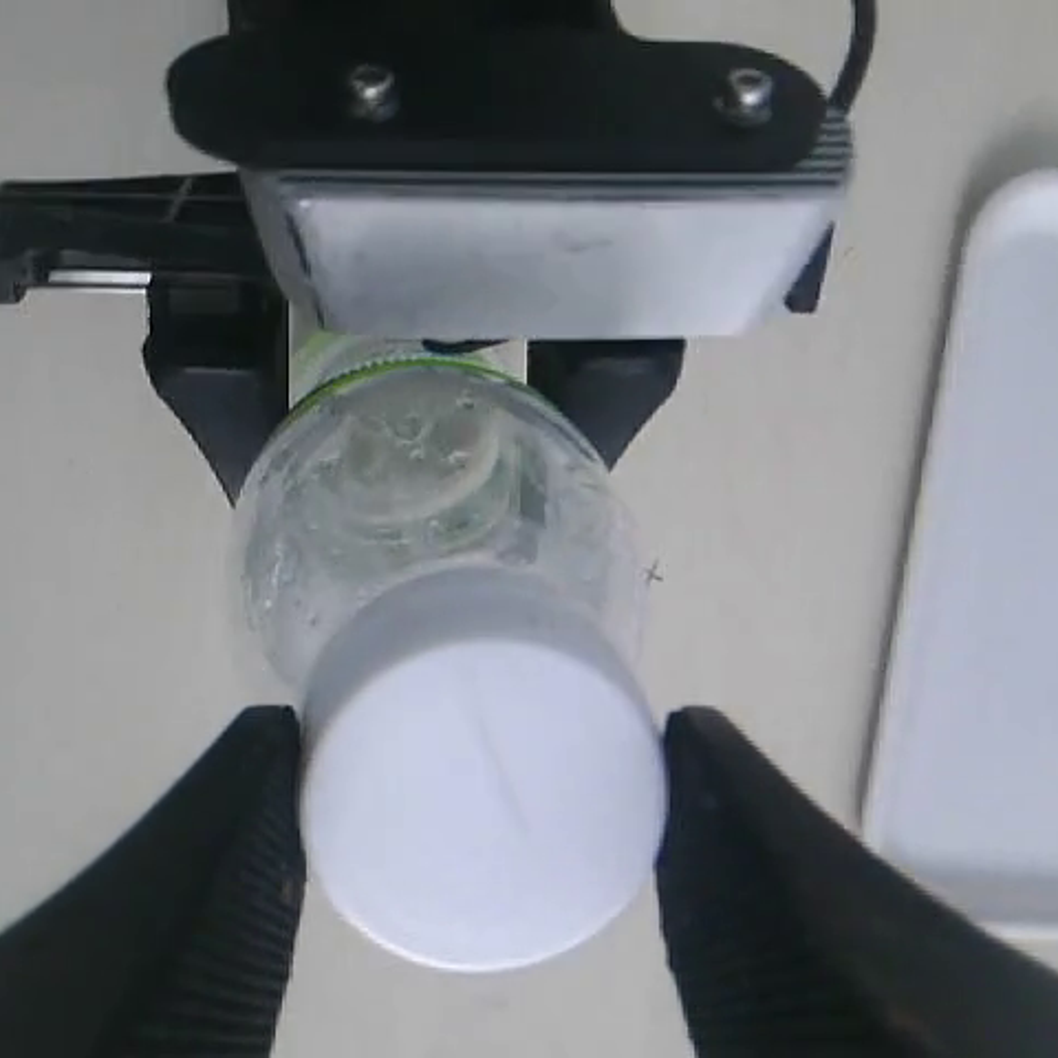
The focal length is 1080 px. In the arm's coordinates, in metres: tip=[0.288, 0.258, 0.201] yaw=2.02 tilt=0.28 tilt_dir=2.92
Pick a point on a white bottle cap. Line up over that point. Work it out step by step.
White bottle cap: at (479, 796)
Spot straight below the gripper: (332, 494)
Offset right in the image ≈ -0.005 m, ignoring height (the point only appears right of the landing spot because of the viewpoint)
Offset up in the image ≈ 0.008 m, ignoring height (the point only appears below the landing spot because of the viewpoint)
Image right, in the arm's axes = (cos(yaw), sin(yaw)) = (cos(2.02), sin(2.02)) = (-0.434, 0.901)
Image up, in the arm's axes = (-sin(yaw), cos(yaw)) = (-0.901, -0.434)
Move = offset right * image right + offset up * image up = -0.005 * (-0.434, 0.901) + 0.008 * (-0.901, -0.434) = (-0.005, -0.008) m
Goal = tip + move = (0.288, 0.258) + (-0.005, -0.008) = (0.283, 0.250) m
Length of the move = sqrt((-0.005)^2 + (-0.008)^2) = 0.009 m
Already lined up (within 0.02 m)? 0.009 < 0.02, so yes
